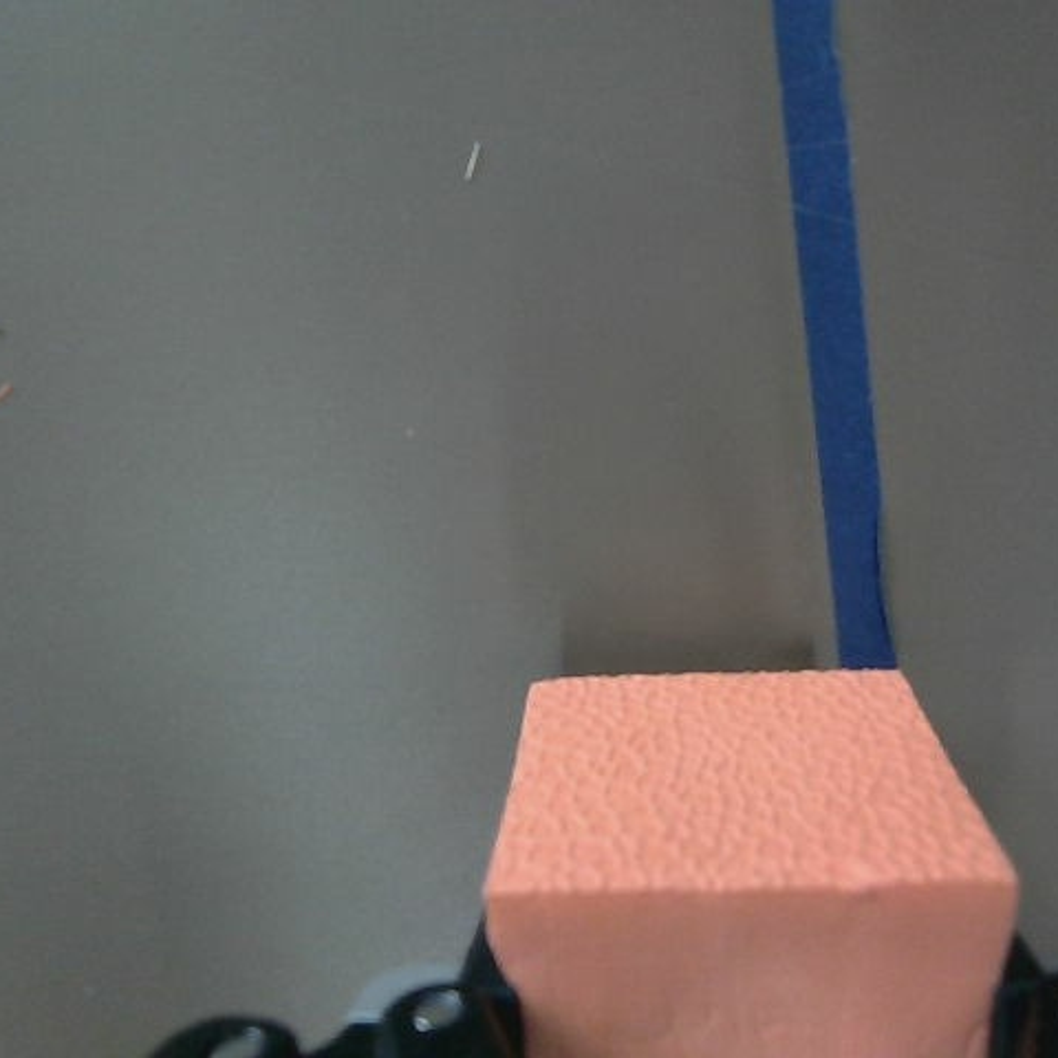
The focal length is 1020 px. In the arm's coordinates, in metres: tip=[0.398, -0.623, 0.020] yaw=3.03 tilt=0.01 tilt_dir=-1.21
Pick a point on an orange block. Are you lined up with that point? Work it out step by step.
Orange block: pixel (748, 865)
Going straight down, the gripper lands at: (721, 847)
Gap right in the image ≈ 0.000 m
Gap up in the image ≈ 0.025 m
Image right, in the arm's axes = (cos(yaw), sin(yaw)) = (cos(3.03), sin(3.03)) = (-0.994, 0.111)
Image up, in the arm's axes = (-sin(yaw), cos(yaw)) = (-0.111, -0.994)
Move = gap right * image right + gap up * image up = 0.000 * (-0.994, 0.111) + 0.025 * (-0.111, -0.994) = (-0.003, -0.025) m
Target = tip + move = (0.398, -0.623) + (-0.003, -0.025) = (0.395, -0.648) m
Length of the move = sqrt((-0.003)^2 + (-0.025)^2) = 0.025 m
Lined up (within 0.02 m)? 0.025 >= 0.02, so no
